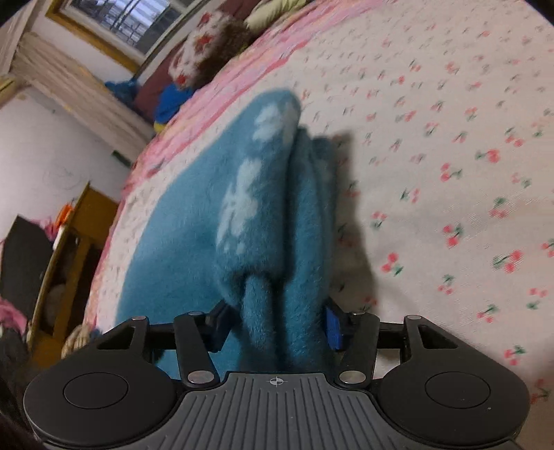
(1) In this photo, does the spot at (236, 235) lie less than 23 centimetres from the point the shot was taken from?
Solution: yes
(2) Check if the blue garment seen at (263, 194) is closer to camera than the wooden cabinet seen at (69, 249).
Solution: yes
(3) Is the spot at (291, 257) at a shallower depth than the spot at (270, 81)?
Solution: yes
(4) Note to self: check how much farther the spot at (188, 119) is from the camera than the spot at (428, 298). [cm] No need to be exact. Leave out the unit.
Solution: 64
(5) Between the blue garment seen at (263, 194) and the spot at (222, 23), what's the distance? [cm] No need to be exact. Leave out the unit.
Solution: 158
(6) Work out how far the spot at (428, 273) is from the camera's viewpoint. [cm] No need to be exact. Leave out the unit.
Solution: 13
